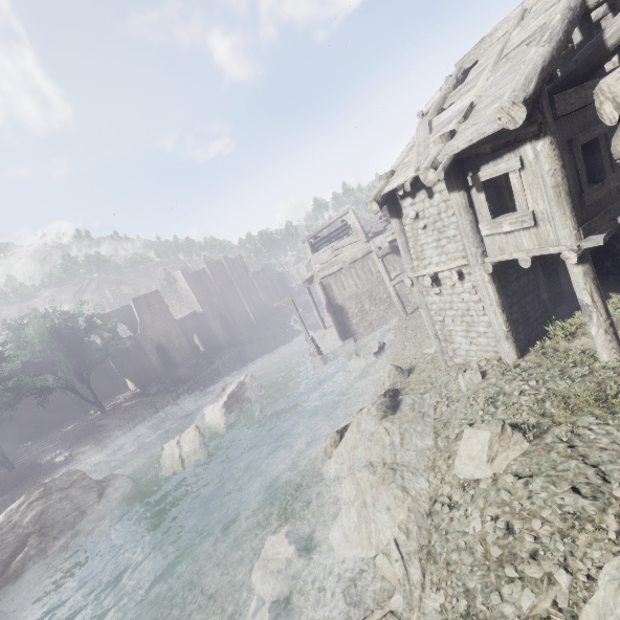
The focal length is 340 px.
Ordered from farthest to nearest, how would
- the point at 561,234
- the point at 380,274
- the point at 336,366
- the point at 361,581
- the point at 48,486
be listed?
the point at 380,274 → the point at 336,366 → the point at 48,486 → the point at 561,234 → the point at 361,581

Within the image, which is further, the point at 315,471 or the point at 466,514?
the point at 315,471

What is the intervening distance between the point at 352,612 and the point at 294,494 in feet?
17.3

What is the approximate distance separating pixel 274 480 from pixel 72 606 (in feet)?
26.9

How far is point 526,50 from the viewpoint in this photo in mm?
7894

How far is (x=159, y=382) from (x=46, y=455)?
12.1 metres

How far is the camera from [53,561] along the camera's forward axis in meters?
13.3

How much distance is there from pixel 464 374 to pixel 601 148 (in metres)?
6.16

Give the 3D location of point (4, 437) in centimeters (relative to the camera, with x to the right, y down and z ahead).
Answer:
(-3284, 1376, 3650)

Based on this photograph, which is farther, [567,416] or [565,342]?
[565,342]

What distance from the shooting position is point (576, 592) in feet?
12.7

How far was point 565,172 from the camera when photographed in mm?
6761

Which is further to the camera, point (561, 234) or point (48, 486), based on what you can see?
point (48, 486)

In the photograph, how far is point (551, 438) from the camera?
20.1 ft

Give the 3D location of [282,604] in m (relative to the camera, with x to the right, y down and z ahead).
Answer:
(-0.63, 6.71, 7.45)

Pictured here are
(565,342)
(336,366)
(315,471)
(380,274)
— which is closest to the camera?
(565,342)

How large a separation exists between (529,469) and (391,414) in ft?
16.4

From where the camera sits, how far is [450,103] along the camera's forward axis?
10805 mm

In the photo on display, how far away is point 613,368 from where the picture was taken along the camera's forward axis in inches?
281

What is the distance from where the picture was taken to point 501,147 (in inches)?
293

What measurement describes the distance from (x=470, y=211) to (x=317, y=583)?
31.6ft

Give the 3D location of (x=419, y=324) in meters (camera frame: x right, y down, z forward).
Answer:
(6.76, 0.90, 20.48)

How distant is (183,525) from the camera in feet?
44.4
